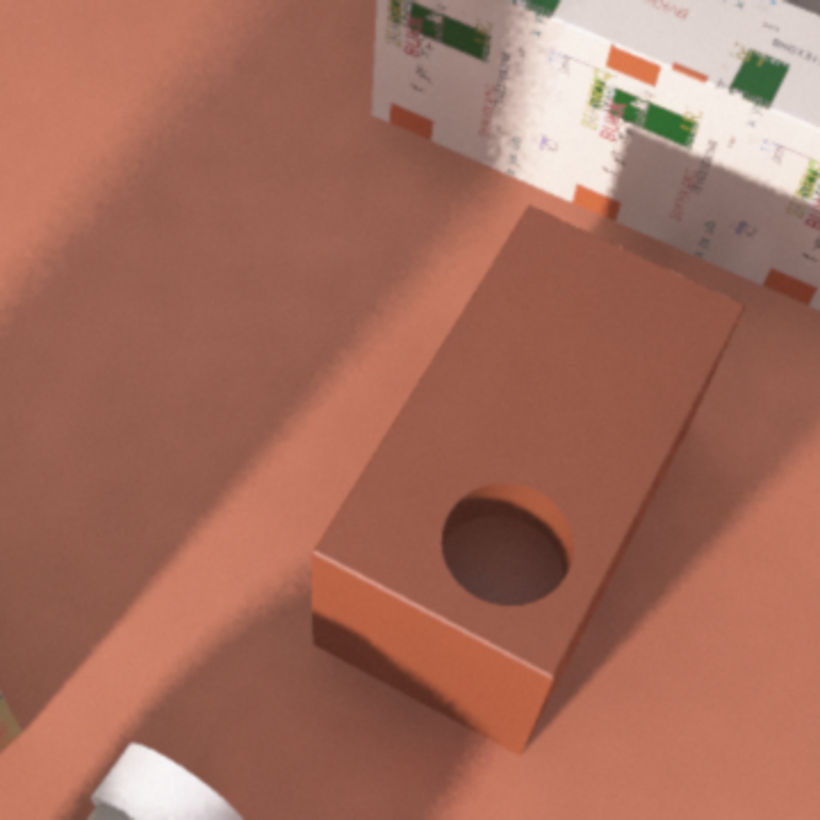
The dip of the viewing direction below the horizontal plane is 62 degrees.
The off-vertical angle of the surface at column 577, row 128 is 0 degrees.
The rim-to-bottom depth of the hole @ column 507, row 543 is 17 mm.
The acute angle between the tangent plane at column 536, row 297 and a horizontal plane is 0 degrees.
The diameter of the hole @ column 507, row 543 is 28 mm.
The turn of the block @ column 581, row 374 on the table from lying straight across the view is 62 degrees.
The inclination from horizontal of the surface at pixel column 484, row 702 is 90 degrees.
